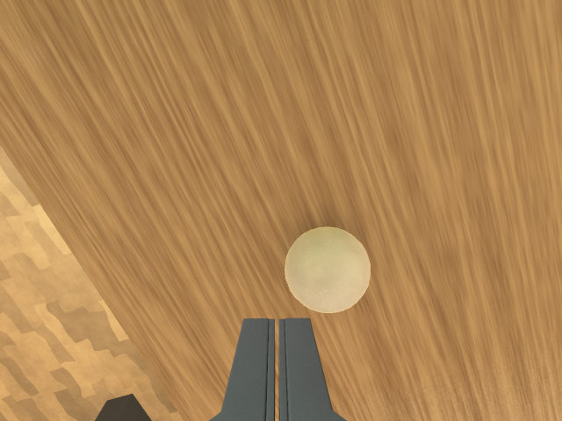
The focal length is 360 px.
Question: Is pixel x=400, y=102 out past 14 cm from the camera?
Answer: Yep

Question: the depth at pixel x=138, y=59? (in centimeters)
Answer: Approximately 26.4 cm

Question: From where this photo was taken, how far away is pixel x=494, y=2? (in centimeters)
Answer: Approximately 23.8 cm

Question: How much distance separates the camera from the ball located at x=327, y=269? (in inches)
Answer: Approximately 9.7 in

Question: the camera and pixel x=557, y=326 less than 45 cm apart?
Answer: Yep

